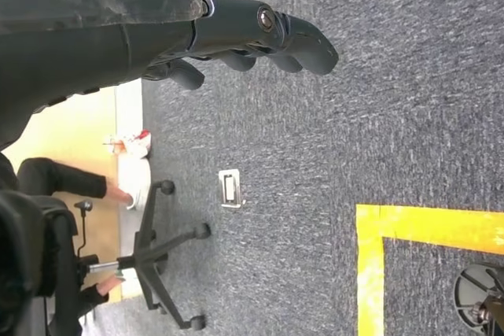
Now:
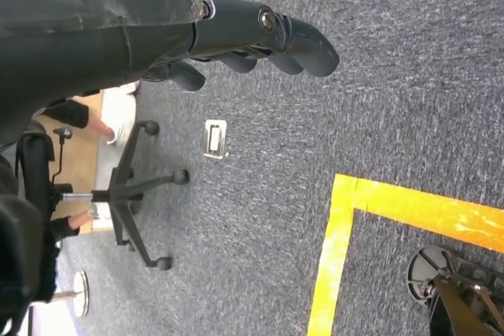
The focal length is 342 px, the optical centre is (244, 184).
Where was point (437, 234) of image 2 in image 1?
[476, 251]
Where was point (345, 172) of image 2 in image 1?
[366, 201]
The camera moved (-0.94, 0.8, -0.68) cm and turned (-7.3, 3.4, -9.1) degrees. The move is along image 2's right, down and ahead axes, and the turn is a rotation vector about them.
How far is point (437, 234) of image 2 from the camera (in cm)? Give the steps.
In image 1: (476, 251)
Lens distortion: small
With the camera's turn undone = (476, 251) rotated by (7.3, -3.4, 9.1) degrees = (434, 237)
Disparity in x = 434 - 437 = -3 px, too small to triangulate
Depth by eye ~ 71.9 cm
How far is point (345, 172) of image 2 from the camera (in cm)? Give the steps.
In image 1: (366, 201)
Lens distortion: small
With the camera's turn undone = (366, 201) rotated by (7.3, -3.4, 9.1) degrees = (343, 175)
Disparity in y = 175 - 172 = 3 px, too small to triangulate
Depth by eye ~ 88.4 cm
